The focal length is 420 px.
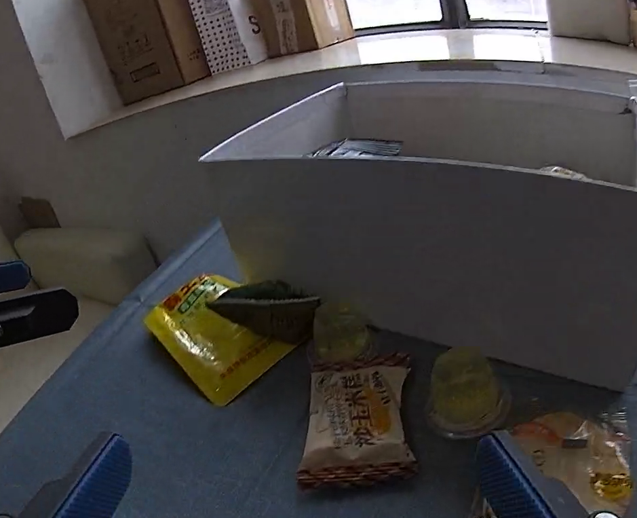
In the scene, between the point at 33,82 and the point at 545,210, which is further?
the point at 33,82

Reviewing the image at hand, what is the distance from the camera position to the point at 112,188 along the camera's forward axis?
81.1cm

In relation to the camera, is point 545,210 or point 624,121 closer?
point 545,210

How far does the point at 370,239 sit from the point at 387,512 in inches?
5.63

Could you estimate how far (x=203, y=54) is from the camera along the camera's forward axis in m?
0.815

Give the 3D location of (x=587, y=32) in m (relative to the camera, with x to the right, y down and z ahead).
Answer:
(0.483, -0.429, 0.557)

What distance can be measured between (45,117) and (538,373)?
1023 mm

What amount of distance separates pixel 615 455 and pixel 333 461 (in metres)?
0.138

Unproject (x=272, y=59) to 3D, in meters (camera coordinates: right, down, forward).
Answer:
(-0.092, -0.427, 0.812)

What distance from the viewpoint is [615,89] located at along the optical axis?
32.5 cm

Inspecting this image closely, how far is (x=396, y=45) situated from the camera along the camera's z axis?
0.617 metres

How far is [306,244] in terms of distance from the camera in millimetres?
263

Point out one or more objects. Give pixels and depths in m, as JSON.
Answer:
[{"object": "yellow bag", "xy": [213, 339], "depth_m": 0.280}, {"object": "striped packet", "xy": [356, 423], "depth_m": 0.191}, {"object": "dark green packet", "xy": [269, 309], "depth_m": 0.252}]

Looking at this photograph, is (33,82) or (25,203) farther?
(25,203)

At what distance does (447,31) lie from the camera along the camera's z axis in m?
0.772

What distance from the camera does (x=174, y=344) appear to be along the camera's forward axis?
11.19 inches

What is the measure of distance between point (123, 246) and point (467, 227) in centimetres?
79.5

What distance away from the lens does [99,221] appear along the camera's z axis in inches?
36.12
